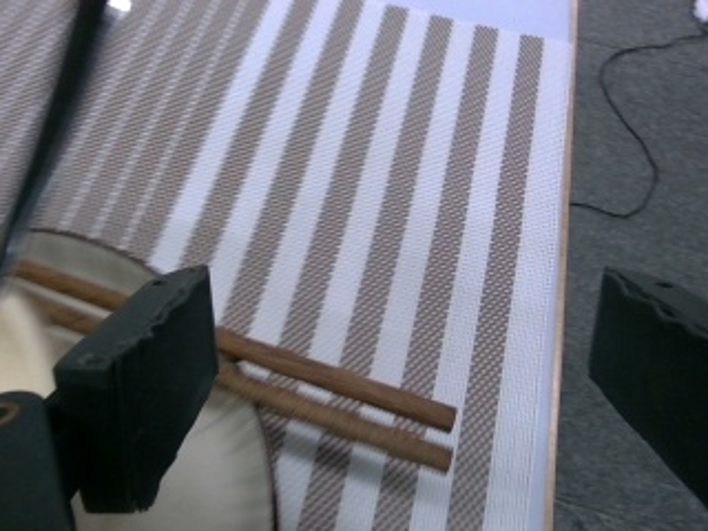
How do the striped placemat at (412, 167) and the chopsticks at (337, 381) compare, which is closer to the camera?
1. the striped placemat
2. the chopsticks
2
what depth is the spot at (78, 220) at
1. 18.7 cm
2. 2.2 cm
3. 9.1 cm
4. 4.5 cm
1
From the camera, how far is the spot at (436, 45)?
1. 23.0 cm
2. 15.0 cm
1
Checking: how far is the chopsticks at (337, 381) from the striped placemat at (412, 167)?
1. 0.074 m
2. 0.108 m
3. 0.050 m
2
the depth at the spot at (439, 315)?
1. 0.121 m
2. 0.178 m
2
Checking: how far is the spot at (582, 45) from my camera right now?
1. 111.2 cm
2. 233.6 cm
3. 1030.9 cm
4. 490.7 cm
1
